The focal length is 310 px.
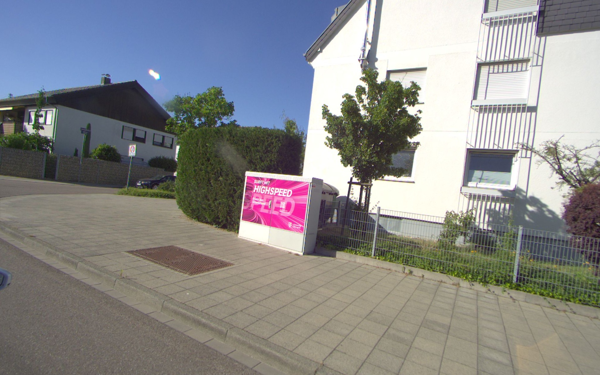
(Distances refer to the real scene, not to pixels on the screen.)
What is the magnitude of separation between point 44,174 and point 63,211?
1670 cm

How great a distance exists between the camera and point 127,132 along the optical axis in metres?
30.6

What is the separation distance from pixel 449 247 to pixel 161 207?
10.6 metres

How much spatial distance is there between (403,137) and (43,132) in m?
31.4

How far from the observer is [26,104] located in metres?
27.8

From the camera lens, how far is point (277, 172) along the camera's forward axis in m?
7.70

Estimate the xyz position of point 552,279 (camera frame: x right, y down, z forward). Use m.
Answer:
(4.29, 1.37, 5.26)

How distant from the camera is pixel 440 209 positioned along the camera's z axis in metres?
10.7

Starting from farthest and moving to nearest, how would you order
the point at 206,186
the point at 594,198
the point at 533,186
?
the point at 533,186
the point at 206,186
the point at 594,198

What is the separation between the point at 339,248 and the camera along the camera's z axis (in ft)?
22.9

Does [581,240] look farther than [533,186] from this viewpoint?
No

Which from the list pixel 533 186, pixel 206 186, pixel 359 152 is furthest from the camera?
pixel 533 186

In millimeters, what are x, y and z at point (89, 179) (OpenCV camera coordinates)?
(-16231, -1210, 23642)

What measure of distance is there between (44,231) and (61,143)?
82.2ft

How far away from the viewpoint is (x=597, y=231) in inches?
195

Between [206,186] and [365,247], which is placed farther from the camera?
[206,186]

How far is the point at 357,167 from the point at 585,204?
4.50 meters

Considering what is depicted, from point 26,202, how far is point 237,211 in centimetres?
810

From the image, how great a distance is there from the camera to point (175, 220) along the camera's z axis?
31.0ft

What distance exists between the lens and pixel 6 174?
69.1 feet

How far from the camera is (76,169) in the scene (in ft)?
75.3

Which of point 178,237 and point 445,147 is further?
point 445,147

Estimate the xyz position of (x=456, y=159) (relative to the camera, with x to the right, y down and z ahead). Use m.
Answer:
(5.28, -1.20, 10.53)
